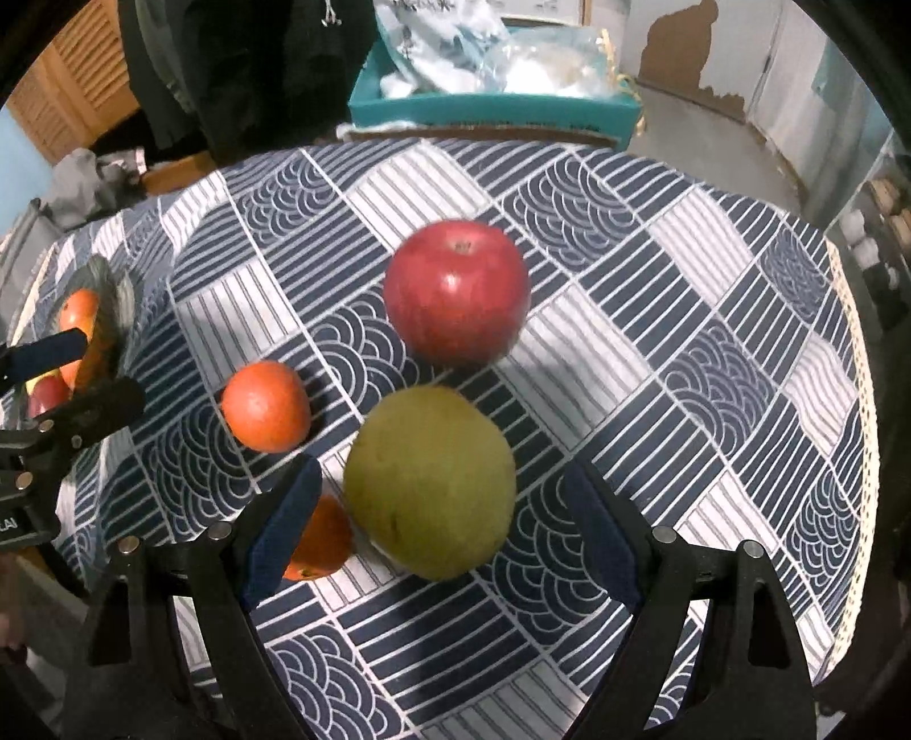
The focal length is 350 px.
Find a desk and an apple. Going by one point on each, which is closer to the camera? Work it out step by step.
Desk: at (711, 353), depth: about 17.1 cm
Apple: at (455, 290), depth: about 13.7 cm
Compare the depths: 13.7 < 17.1
Answer: apple
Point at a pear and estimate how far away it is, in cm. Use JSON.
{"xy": [430, 484], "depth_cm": 11.0}
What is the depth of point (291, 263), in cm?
21.4
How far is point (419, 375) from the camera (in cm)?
18.7
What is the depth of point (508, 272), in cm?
14.0
